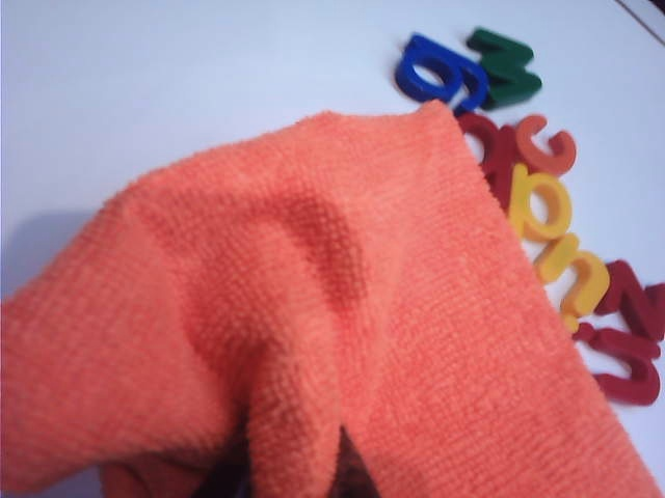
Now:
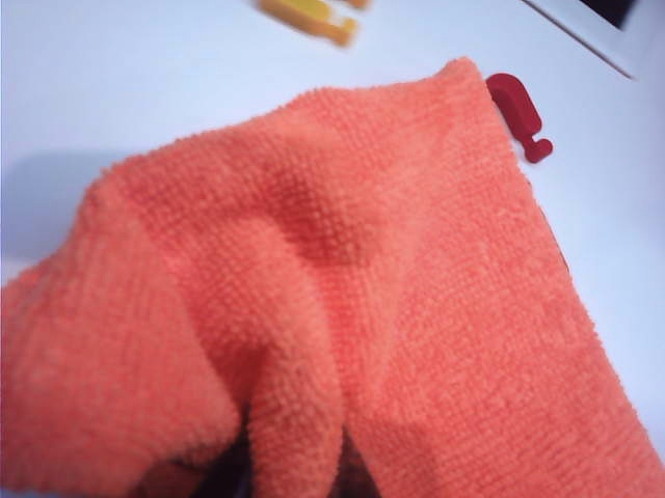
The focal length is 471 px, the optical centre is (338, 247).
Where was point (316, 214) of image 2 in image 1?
moved
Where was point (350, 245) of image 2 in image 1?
moved
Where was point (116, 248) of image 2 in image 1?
moved
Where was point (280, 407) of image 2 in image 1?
moved
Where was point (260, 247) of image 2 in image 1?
moved
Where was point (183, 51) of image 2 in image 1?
out of view
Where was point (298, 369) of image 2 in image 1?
moved
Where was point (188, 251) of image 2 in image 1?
moved
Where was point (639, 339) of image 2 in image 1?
out of view
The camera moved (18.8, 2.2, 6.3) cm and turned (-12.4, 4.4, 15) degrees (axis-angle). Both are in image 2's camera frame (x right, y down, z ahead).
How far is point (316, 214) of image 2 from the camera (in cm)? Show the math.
Same point in image 1: it moved, so can't triangulate
Depth by eye: about 10.2 cm
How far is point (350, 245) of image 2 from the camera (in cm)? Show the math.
Same point in image 1: it moved, so can't triangulate
Depth by eye: about 10.3 cm
